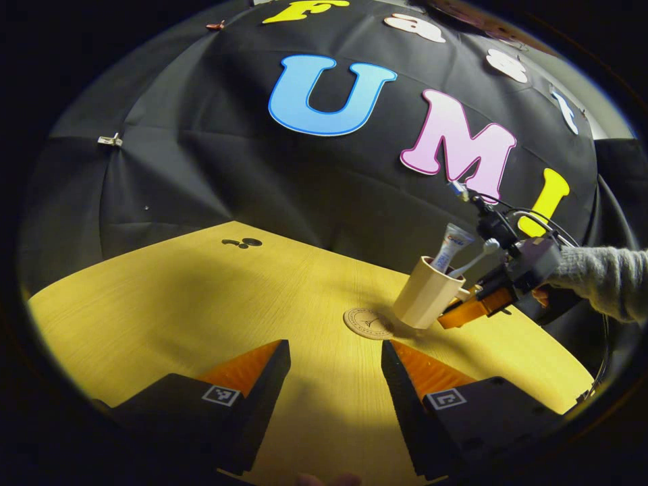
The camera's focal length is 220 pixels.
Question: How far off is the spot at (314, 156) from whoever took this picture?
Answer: 547 millimetres

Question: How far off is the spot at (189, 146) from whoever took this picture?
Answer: 530 millimetres

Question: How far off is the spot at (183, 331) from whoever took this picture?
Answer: 204 millimetres

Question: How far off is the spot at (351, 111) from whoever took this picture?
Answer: 467 millimetres

